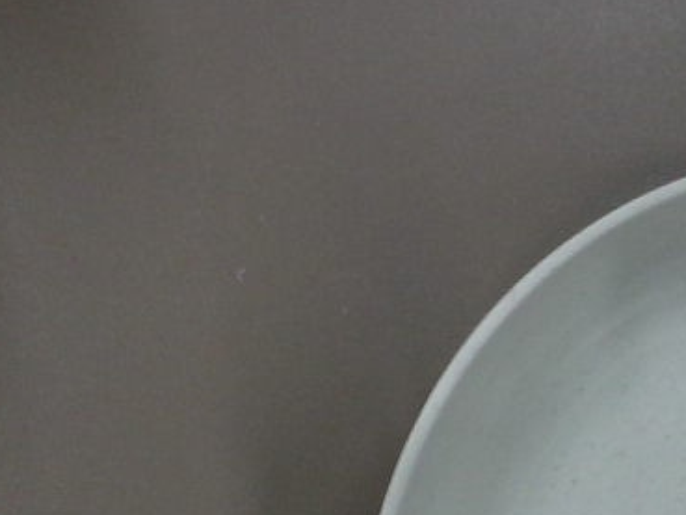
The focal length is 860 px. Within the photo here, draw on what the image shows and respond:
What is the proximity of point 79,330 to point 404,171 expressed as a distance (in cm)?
8.0

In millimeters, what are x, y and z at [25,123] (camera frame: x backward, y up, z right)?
(-200, 30, -72)

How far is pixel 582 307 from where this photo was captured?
0.175 meters

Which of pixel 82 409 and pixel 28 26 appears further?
pixel 28 26

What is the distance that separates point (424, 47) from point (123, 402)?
10.6cm

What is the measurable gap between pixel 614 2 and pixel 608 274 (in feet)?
0.247

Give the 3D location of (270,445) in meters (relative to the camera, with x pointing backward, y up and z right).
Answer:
(-0.182, -0.040, -0.015)

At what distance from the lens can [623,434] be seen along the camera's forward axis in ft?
0.588

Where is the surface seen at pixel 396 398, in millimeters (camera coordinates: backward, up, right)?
(-185, -30, 12)

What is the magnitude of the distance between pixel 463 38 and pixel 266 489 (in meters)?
0.113

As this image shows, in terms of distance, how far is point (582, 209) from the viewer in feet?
0.644

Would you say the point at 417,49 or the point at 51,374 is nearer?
the point at 51,374

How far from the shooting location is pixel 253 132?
200 millimetres

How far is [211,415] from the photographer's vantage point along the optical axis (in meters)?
0.183

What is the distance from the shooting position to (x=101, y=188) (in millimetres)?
196

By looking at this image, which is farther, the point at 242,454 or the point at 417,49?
the point at 417,49

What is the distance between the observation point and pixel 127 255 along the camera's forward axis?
19.2cm

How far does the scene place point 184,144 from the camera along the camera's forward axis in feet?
0.653

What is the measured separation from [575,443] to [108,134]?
0.123 m

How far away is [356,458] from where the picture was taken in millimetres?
181

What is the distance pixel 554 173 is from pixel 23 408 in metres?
0.128
